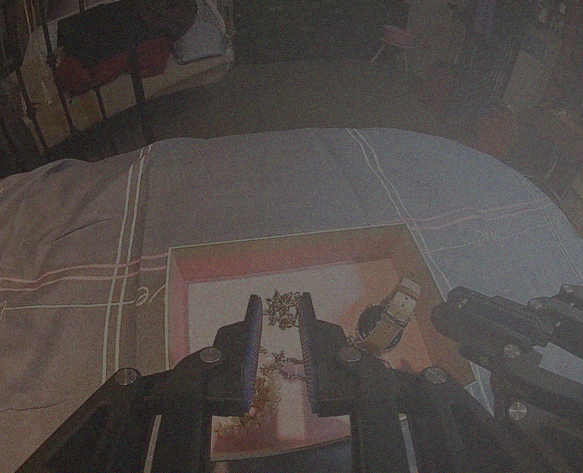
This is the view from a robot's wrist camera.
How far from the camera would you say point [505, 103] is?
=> approx. 1.63 m
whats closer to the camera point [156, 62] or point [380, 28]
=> point [156, 62]
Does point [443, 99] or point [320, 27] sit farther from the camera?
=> point [320, 27]
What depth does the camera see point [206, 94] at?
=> approx. 1.62 m
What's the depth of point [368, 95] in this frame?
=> approx. 1.76 m
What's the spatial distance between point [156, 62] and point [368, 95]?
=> approx. 1.40 m
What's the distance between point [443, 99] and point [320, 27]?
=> approx. 1.24 m
